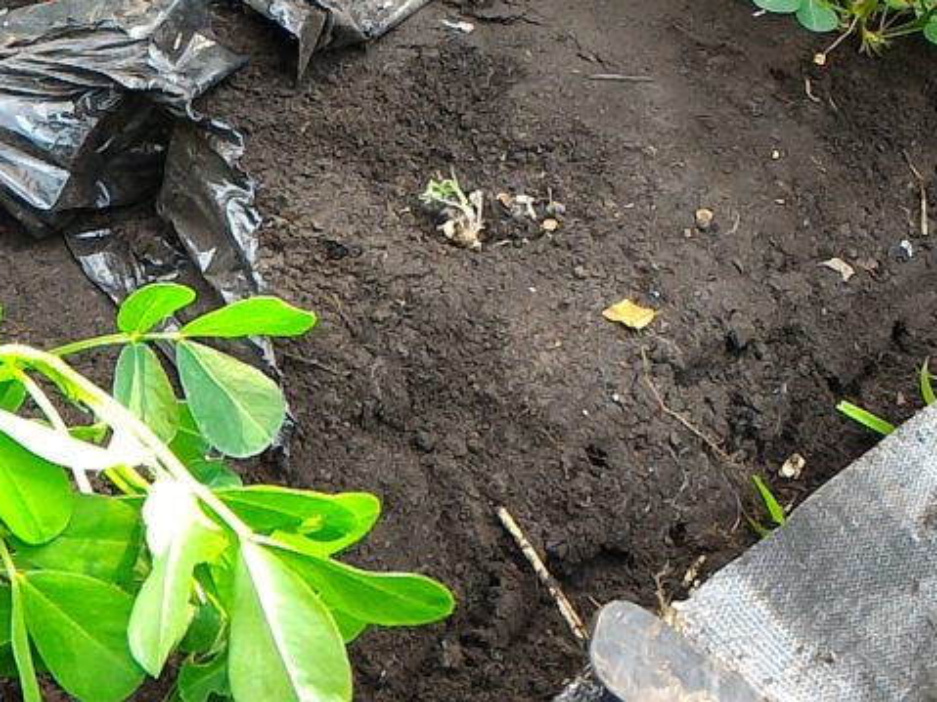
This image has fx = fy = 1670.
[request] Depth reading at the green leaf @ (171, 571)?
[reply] 434 mm
